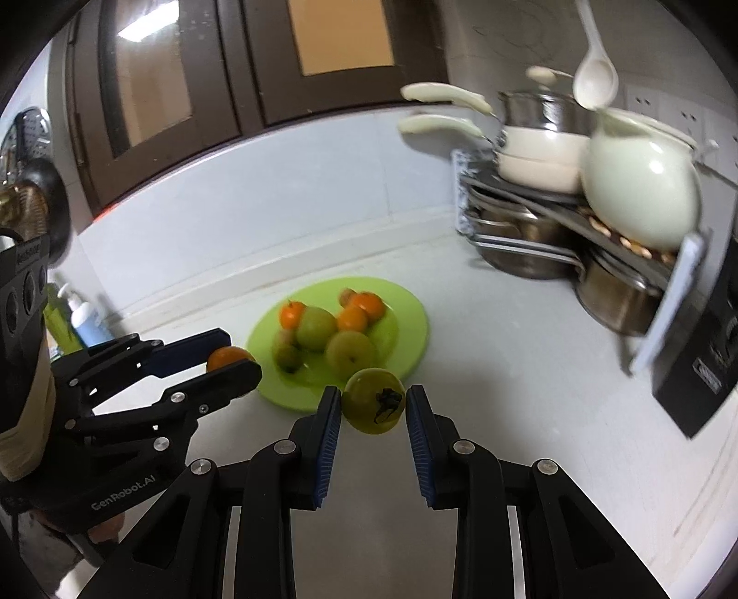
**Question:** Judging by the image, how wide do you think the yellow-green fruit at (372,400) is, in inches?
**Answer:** 1.0 in

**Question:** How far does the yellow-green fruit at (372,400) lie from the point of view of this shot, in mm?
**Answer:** 115 mm

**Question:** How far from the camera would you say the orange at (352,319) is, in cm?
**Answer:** 30.3 cm

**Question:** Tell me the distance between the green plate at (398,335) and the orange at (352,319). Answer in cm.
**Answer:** 5.6 cm

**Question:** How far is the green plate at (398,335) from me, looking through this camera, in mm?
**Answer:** 319 mm

